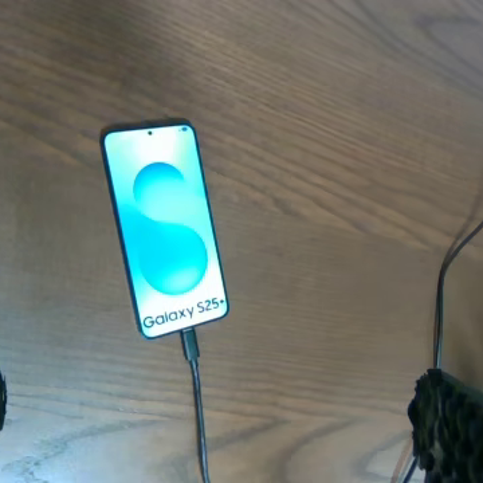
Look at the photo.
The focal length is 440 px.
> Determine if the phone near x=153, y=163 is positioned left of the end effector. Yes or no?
Yes
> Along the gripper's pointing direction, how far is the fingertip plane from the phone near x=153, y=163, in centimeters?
Around 25.0 centimeters
